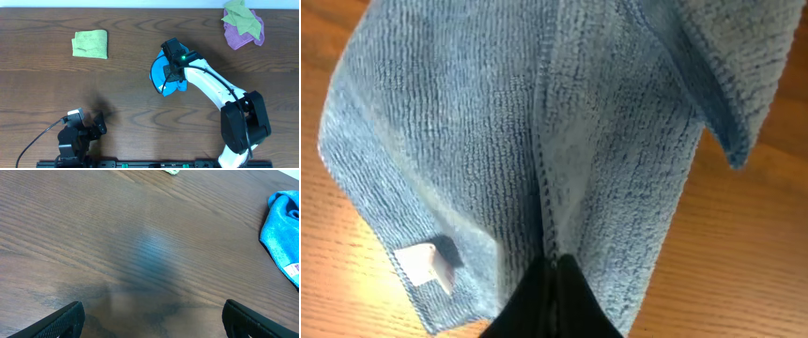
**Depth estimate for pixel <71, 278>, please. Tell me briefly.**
Roughly 16.9 cm.

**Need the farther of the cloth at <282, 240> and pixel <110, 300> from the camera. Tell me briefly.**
That's the cloth at <282, 240>.

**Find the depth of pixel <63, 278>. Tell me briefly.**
It's about 16.6 cm away.

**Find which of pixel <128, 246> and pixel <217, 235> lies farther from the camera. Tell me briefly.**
Pixel <217, 235> is further.

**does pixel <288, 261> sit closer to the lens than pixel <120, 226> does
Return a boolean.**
false

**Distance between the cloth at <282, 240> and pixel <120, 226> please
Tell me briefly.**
~30.8 cm

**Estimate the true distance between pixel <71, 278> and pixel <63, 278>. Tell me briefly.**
Just about 0.8 cm.

